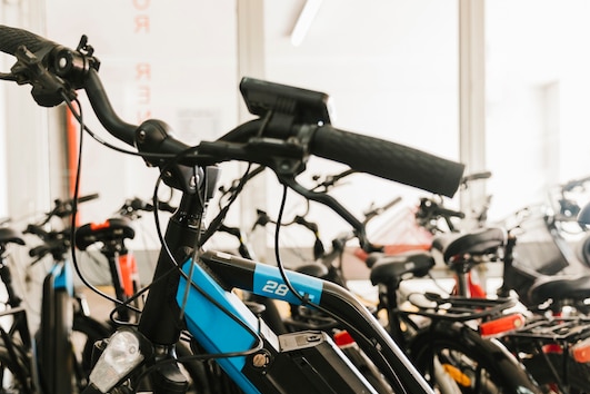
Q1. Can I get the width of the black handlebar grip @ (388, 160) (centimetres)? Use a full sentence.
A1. The breadth of the black handlebar grip @ (388, 160) is about 3 centimetres.

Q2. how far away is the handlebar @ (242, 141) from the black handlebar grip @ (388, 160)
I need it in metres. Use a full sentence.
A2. Measured point to point, the black handlebar grip @ (388, 160) and the handlebar @ (242, 141) are 0.14 metres apart.

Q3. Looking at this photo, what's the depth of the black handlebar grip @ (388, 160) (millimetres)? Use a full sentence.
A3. In this image, the depth of the black handlebar grip @ (388, 160) is roughly 639 millimetres.

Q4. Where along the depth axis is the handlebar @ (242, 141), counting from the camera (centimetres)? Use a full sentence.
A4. From where the picture was taken, the handlebar @ (242, 141) is about 70 centimetres away.

